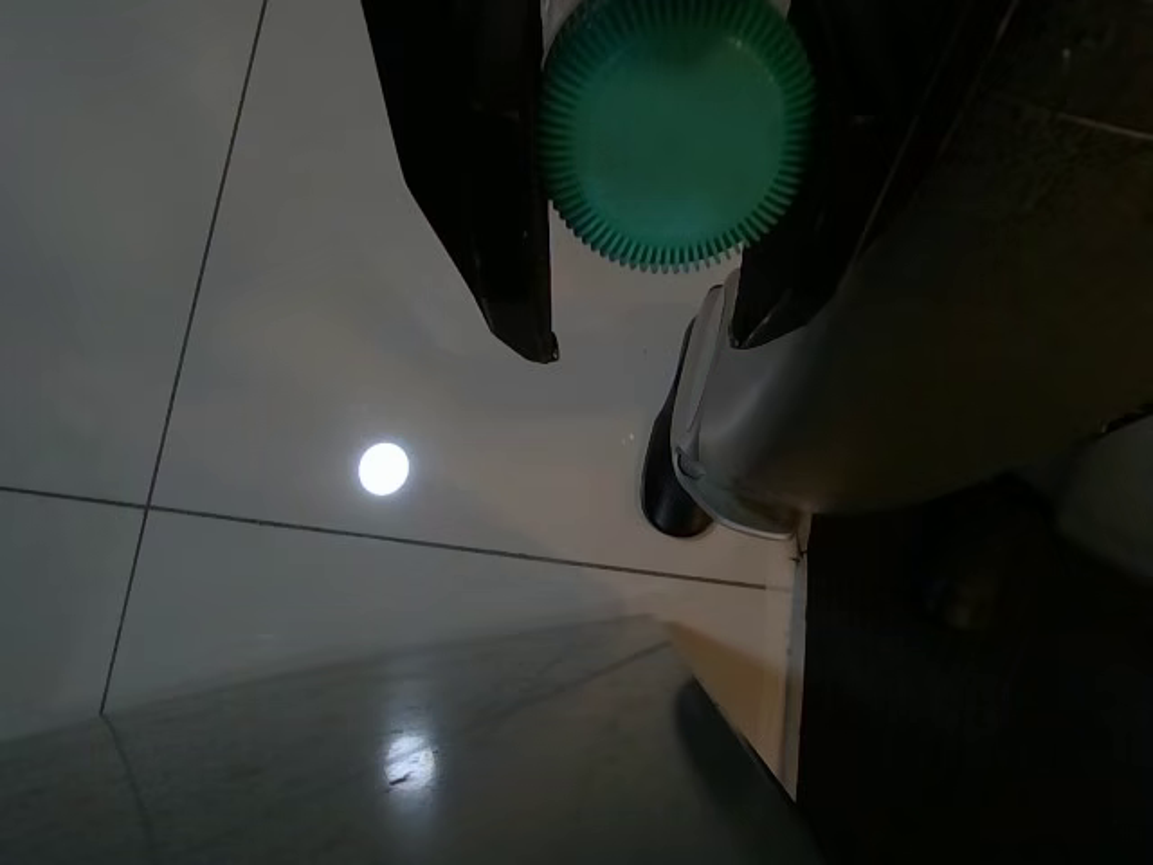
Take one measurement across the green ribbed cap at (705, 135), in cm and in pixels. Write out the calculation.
Real size ~ 2.8 cm
Edges: (541, 135), (809, 135)
Apparent size = 809 - 541 = 268 px
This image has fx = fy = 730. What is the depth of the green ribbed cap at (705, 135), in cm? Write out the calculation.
Depth = focal length * real size / apparent size = 730 * 2.8 / 268 = 7.6 cm
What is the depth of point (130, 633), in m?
0.61
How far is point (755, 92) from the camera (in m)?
0.07
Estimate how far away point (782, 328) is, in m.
0.10
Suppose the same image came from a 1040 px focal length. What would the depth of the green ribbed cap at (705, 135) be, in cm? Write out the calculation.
Depth = focal length * real size / apparent size = 1040 * 2.8 / 268 = 10.9 cm
